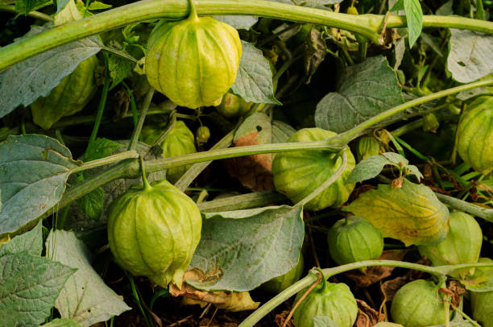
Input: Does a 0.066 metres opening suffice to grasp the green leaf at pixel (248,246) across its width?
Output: yes
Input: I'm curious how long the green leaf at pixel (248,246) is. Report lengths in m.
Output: 0.062
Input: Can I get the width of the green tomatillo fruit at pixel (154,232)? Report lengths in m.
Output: 0.045
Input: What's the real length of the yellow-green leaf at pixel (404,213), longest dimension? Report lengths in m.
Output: 0.053
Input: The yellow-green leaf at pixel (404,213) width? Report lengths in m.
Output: 0.031
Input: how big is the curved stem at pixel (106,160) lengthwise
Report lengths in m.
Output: 0.032
